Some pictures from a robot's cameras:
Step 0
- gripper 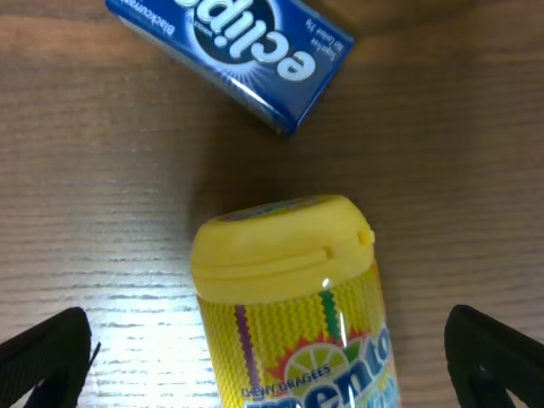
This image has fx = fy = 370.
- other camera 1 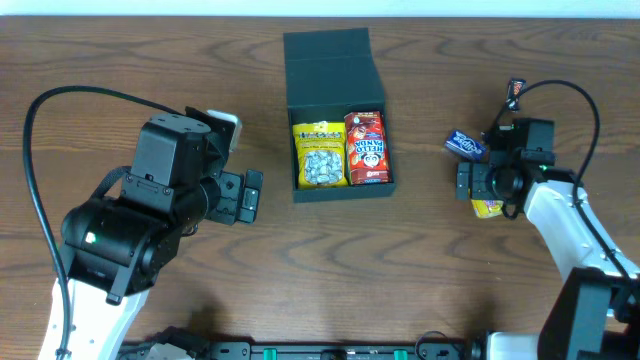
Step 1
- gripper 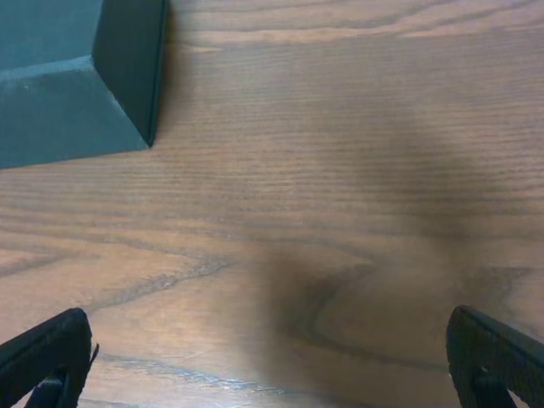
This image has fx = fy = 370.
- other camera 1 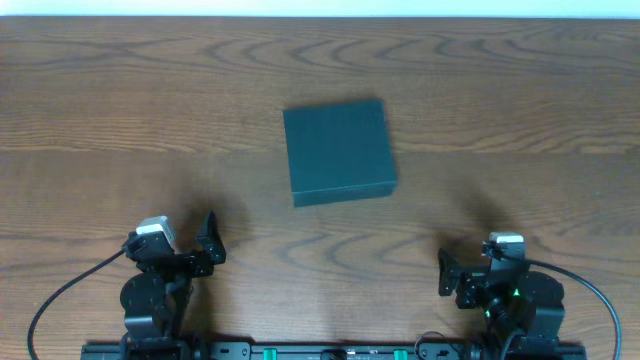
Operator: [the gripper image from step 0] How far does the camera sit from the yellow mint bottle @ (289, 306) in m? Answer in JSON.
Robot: {"estimate_m": 0.092}
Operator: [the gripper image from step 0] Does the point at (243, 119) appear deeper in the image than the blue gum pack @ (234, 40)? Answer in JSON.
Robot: {"estimate": true}
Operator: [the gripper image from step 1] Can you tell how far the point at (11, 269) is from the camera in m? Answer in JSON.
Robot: {"estimate_m": 0.232}
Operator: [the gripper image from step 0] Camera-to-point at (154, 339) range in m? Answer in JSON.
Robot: {"estimate_m": 0.151}
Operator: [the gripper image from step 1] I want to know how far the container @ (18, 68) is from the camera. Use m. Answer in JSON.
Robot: {"estimate_m": 0.195}
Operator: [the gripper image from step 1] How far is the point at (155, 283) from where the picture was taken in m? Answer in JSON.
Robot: {"estimate_m": 0.217}
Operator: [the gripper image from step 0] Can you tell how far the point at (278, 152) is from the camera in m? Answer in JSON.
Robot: {"estimate_m": 0.146}
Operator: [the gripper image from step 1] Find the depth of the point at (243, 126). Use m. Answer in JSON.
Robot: {"estimate_m": 0.261}
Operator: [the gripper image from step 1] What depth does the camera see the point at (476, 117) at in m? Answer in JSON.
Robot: {"estimate_m": 0.242}
